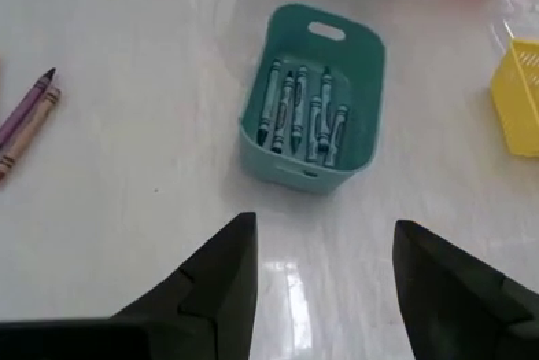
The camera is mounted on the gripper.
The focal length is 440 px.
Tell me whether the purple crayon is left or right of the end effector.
left
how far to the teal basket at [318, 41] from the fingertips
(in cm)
33.1
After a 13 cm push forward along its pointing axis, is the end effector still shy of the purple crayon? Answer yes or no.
yes
